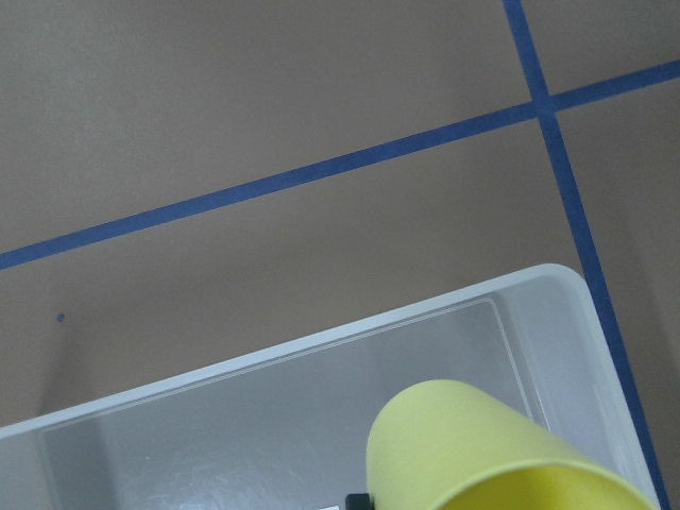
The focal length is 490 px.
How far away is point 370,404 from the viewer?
28.7 cm

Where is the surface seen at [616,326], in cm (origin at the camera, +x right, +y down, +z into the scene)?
(15.5, 3.8, 27.6)

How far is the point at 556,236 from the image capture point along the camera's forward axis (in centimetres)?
28.1

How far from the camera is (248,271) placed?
29.8cm

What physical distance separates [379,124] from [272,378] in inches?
6.44

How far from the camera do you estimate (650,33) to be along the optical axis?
28.0cm

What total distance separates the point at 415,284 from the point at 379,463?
0.137 meters

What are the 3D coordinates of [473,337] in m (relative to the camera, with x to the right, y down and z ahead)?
(0.076, 0.045, 0.283)

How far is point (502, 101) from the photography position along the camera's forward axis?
0.287m

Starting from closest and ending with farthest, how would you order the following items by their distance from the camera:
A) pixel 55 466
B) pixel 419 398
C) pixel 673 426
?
pixel 419 398
pixel 673 426
pixel 55 466

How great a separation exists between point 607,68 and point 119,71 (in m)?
0.294

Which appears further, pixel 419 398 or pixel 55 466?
pixel 55 466

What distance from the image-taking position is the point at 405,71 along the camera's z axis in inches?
11.54

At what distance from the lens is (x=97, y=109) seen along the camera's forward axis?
31.2 centimetres

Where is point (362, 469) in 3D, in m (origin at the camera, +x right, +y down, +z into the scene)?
(0.013, 0.122, 0.286)

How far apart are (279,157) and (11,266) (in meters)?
0.185

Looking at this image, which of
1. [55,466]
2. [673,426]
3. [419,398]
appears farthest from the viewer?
[55,466]

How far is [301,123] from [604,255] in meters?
0.191

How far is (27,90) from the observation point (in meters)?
0.317

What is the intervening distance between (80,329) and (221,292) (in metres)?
0.093

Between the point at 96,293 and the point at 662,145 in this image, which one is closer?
the point at 662,145

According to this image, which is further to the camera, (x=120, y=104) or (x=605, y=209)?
(x=120, y=104)

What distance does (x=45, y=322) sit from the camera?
309 millimetres
